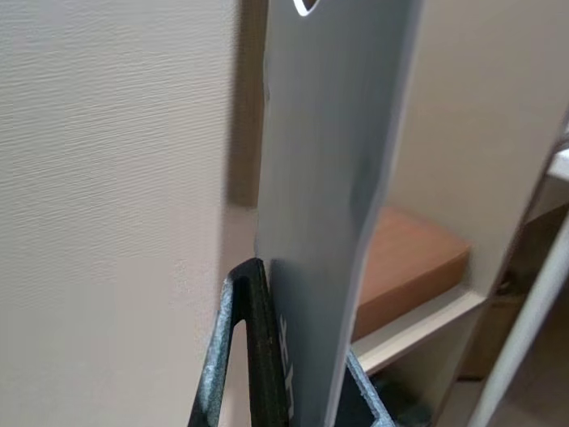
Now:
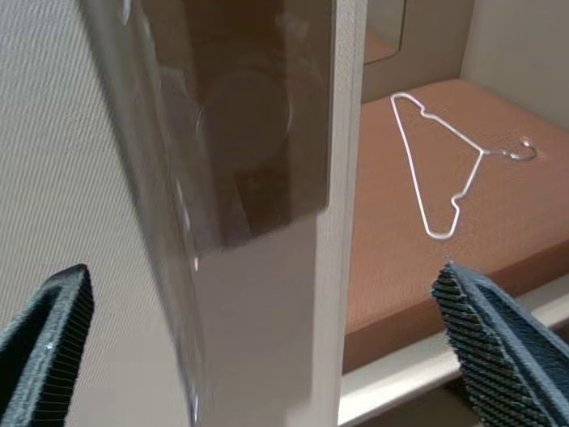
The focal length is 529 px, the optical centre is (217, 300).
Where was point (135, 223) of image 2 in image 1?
[218, 174]
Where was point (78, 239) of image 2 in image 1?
[186, 178]
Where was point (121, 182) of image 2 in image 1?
[219, 141]
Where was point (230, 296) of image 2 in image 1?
[253, 248]
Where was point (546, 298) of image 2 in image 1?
[399, 326]
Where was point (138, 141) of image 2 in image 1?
[242, 111]
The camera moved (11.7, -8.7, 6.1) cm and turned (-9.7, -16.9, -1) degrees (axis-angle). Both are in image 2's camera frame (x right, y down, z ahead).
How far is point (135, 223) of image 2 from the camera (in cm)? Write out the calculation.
Same point in image 1: (218, 174)
Lens distortion: small
With the camera's turn undone = (218, 174) rotated by (9.7, 16.9, 1) degrees = (388, 66)
Disparity in x = 388 − 135 = 253 px
Pixels from centre = 388 − 217 = 171 px
Depth = (focal length × move right − pixels from centre × move ahead) / disparity = (529 × 11.7 − 171 × 6.1) / 253 = (6189.3 − 1043.1) / 253 = 5146.2 / 253 = 20.3 cm
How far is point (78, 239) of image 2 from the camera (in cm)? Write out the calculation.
Same point in image 1: (186, 178)
Lens distortion: small
With the camera's turn undone = (186, 178) rotated by (9.7, 16.9, 1) degrees = (351, 74)
Disparity in x = 351 − 78 = 273 px
Pixels from centre = 351 − 217 = 134 px
Depth = (focal length × move right − pixels from centre × move ahead) / disparity = (529 × 11.7 − 134 × 6.1) / 273 = (6189.3 − 817.4) / 273 = 5371.9 / 273 = 19.7 cm
